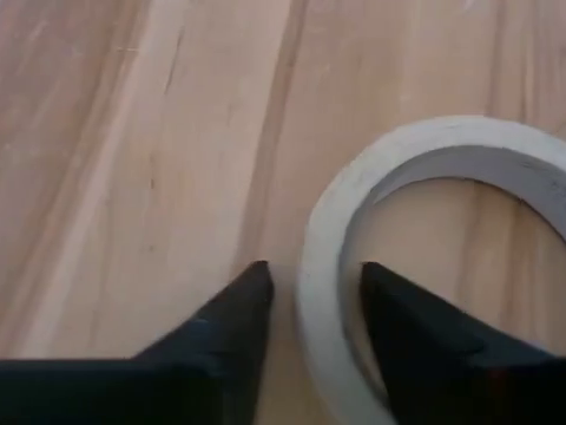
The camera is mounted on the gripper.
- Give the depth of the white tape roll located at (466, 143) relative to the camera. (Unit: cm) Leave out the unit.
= 10.0
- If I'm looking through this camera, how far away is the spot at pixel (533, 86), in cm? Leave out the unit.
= 12.3
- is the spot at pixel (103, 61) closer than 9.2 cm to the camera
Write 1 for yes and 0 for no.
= 0
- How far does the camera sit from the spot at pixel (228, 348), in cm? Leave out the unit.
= 6.2
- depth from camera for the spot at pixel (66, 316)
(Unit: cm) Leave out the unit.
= 9.7
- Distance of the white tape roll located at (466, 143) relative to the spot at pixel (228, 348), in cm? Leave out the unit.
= 7.9
